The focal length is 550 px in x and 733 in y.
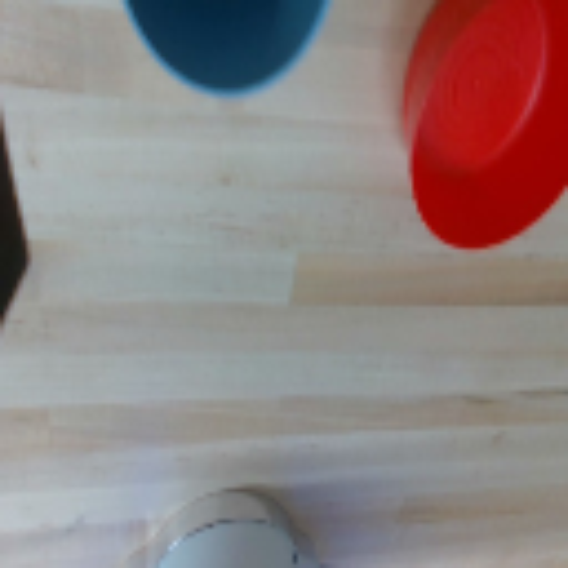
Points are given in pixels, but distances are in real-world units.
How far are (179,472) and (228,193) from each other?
8.11 inches

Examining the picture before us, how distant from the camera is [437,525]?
0.59m

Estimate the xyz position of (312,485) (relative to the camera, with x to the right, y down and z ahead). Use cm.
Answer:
(2.6, 14.1, 50.9)

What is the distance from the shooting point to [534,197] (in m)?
0.36

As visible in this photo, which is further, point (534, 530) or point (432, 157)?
point (534, 530)

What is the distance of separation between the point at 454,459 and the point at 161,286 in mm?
323

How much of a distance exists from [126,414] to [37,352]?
0.248 feet

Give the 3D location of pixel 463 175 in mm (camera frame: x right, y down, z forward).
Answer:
(120, -54, 368)

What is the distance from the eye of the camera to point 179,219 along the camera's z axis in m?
0.35

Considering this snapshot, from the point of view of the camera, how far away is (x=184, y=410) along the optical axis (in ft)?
1.41

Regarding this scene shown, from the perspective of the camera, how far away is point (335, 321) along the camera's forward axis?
41.6 cm

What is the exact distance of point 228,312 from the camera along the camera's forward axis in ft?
1.28

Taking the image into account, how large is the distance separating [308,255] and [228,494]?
19.5cm

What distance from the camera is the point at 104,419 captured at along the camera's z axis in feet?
1.36

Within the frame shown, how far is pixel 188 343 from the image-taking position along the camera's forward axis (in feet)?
1.30

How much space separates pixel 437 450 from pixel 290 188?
0.27 meters

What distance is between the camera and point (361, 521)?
1.814 feet

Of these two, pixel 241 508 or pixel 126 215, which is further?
pixel 241 508

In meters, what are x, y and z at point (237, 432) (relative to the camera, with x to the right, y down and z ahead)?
(-0.039, 0.093, 0.453)

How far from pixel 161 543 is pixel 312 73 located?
1.090ft
